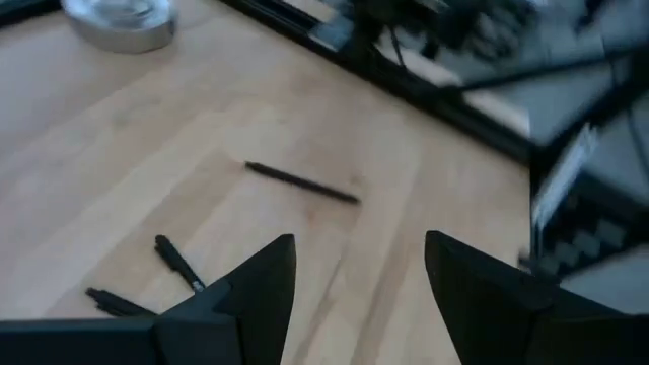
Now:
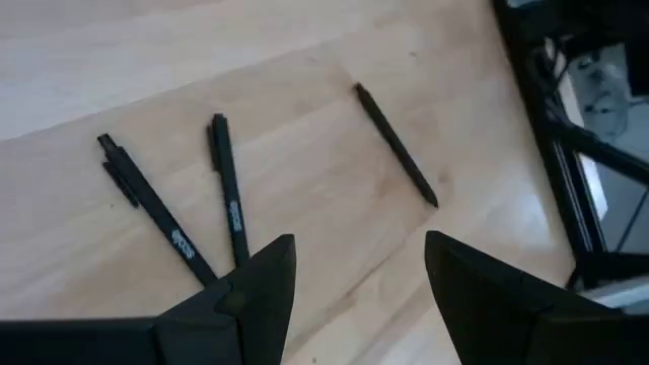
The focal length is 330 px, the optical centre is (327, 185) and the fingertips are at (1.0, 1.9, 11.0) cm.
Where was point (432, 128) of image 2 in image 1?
[322, 153]
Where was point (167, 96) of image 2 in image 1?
[120, 246]
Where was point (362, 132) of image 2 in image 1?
[269, 188]
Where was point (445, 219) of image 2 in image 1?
[374, 206]
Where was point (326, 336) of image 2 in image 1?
[324, 336]
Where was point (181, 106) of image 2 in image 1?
[131, 248]
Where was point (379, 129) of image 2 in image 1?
[282, 180]
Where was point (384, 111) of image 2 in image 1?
[278, 167]
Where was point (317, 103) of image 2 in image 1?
[226, 190]
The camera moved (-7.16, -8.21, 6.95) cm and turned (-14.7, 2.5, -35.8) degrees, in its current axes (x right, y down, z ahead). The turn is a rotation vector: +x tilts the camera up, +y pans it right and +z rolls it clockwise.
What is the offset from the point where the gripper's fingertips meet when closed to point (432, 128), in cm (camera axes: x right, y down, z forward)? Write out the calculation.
In image 1: (322, 153)
Lens distortion: small
With the camera's turn undone = (322, 153) rotated by (14.7, -2.5, 35.8) degrees = (355, 68)
Parallax in x = 355 − 432 = -77 px
Pixels from centre = 355 − 327 = 28 px
Depth = (focal length × move right − pixels from centre × move ahead) / parallax = (330 × (-7.16) − 28 × 6.95) / (-77) = (-2362.8 − 194.6) / (-77) = -2557.4 / (-77) = 33.2 cm
Right of the camera ≈ 10.7 cm
Down from the camera ≈ -5.8 cm
From the fingertips = (right, down, depth) − fingertips = (10.7, -5.8, 33.2) − (1.0, 1.9, 11.0) = (9.7, -7.7, 22.2) cm
Between the fingers? no
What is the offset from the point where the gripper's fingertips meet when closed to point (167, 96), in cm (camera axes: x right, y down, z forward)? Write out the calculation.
In image 1: (120, 246)
Lens distortion: small
With the camera's turn undone = (120, 246) rotated by (14.7, -2.5, 35.8) degrees = (122, 21)
Parallax in y = 21 − 96 = -75 px
Pixels from centre = 21 − 185 = -164 px
Depth = (focal length × move down − pixels from centre × move ahead) / parallax = (330 × (-8.21) − (-164) × 6.95) / (-75) = (-2709.3 − (-1139.8)) / (-75) = -1569.5 / (-75) = 20.9 cm
Right of the camera = (x − centre x) × depth / focal length = (167 − 327) × 20.9 / 330 = -10.1 cm
Down from the camera = (y − centre y) × depth / focal length = (96 − 185) × 20.9 / 330 = -5.6 cm
From the fingertips = (right, down, depth) − fingertips = (-10.1, -5.6, 20.9) − (1.0, 1.9, 11.0) = (-11.1, -7.5, 9.9) cm
Between the fingers? no
